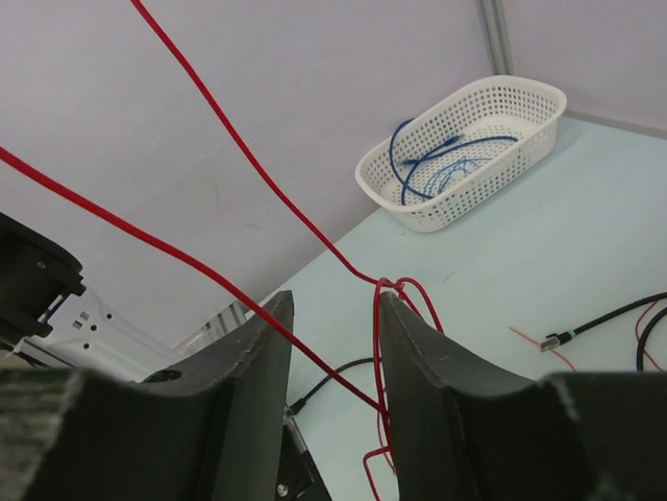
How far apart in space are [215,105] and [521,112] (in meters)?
0.559

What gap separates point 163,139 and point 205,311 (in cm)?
34.9

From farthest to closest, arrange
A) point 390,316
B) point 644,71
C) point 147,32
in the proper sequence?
point 644,71
point 147,32
point 390,316

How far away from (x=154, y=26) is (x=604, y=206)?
0.688 meters

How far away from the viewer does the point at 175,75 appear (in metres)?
0.601

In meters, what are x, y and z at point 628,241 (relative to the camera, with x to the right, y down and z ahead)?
(0.384, -0.015, 0.532)

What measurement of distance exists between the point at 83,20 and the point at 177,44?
0.379 ft

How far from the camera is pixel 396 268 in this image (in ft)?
2.268

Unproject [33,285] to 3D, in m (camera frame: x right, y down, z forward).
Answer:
(-0.278, 0.030, 0.368)

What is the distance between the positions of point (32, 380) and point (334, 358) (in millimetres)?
612

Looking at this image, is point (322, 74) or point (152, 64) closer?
point (152, 64)

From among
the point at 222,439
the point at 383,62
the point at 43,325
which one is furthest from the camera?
the point at 383,62

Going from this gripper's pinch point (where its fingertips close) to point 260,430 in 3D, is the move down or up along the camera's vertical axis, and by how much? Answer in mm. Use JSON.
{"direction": "down", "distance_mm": 21}

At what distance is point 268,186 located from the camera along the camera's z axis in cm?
75.2

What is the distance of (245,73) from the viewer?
25.29 inches

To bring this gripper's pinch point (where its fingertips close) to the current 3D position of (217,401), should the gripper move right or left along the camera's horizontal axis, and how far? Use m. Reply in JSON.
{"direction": "left", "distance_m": 0.016}

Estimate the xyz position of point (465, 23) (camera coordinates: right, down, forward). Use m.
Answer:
(0.243, -0.437, 0.769)

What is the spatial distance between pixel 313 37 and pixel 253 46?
0.101 meters

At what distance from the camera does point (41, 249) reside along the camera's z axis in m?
0.377

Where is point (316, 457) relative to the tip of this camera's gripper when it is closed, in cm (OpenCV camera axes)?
(-2.8, 25.3, 38.5)

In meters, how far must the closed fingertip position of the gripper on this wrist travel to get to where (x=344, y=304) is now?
0.547

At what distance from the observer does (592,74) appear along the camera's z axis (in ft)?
2.241

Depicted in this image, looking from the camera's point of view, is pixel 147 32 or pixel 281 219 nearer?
pixel 147 32

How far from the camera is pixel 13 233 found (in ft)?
1.209

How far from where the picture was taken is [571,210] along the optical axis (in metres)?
0.608

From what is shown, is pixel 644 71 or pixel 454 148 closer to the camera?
pixel 644 71

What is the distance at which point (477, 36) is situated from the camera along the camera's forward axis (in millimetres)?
793
